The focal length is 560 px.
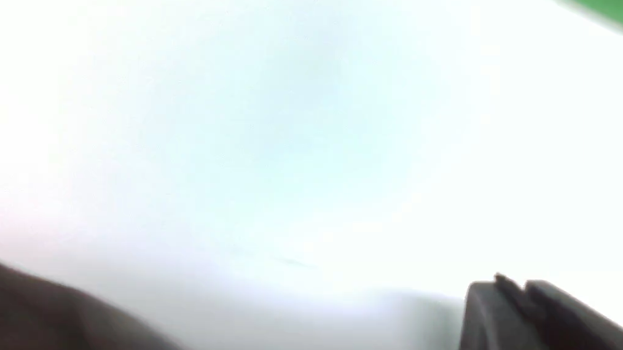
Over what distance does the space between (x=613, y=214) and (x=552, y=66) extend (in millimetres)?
42

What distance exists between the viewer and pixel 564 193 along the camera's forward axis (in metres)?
0.142

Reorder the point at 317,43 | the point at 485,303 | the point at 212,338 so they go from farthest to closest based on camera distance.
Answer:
the point at 317,43
the point at 212,338
the point at 485,303

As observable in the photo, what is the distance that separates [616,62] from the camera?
153mm

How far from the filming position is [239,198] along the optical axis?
14.2cm

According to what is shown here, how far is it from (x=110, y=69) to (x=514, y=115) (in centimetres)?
11.0

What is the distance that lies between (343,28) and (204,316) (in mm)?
86

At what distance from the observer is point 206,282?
134 millimetres

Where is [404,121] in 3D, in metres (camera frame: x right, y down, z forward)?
(0.025, -0.014, 0.148)

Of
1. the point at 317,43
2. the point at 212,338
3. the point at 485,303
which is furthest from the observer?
the point at 317,43

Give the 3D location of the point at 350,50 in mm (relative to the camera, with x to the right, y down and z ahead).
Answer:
(11, -34, 154)

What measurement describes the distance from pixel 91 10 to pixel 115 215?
62 millimetres

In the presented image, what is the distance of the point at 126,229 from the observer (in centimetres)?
13.9

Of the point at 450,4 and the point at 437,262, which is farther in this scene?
the point at 450,4

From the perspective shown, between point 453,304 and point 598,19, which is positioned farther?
point 598,19

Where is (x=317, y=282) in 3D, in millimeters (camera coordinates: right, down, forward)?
(2, 26, 134)

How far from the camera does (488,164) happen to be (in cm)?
14.4

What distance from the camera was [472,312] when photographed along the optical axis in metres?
0.104

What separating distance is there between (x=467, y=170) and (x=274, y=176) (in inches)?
1.95

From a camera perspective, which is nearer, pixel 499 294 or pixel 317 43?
pixel 499 294

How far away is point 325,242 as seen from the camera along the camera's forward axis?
13.8 cm

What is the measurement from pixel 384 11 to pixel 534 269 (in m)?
0.080

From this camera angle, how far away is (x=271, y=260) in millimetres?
136
